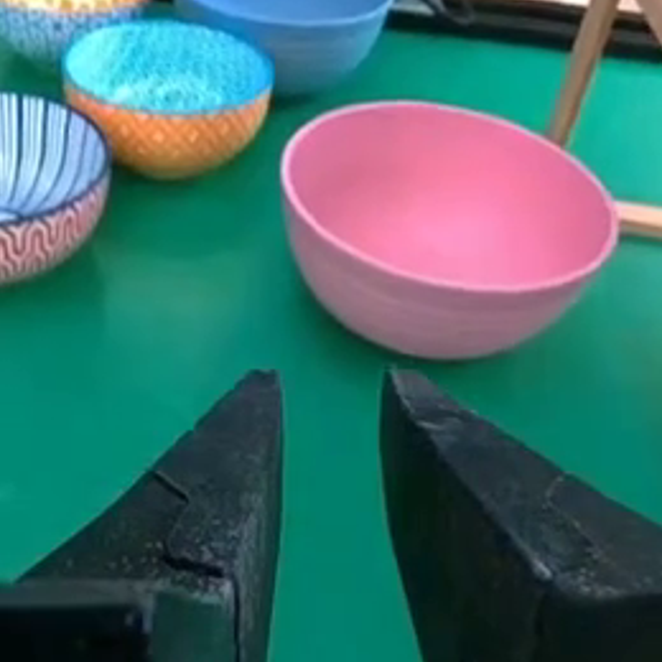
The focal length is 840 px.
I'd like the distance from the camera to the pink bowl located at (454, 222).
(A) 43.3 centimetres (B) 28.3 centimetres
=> (A) 43.3 centimetres
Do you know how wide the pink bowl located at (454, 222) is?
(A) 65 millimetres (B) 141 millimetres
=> (B) 141 millimetres
